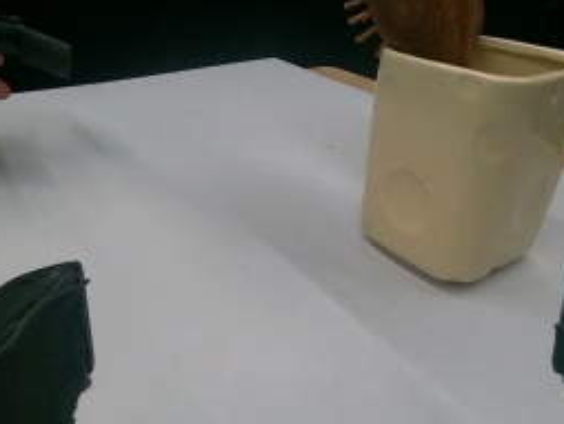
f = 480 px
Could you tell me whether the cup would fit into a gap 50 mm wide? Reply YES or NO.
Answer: NO
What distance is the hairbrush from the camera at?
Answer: The depth is 233 mm.
